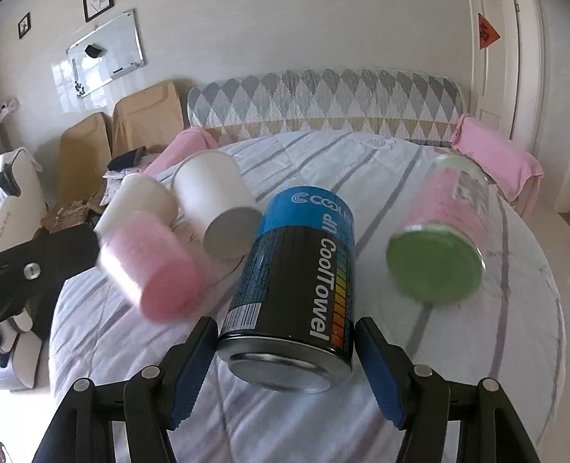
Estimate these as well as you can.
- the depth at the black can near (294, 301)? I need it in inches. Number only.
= 3.8
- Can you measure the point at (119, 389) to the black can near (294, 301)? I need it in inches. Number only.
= 2.9
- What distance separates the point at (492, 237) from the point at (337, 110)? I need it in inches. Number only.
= 45.4
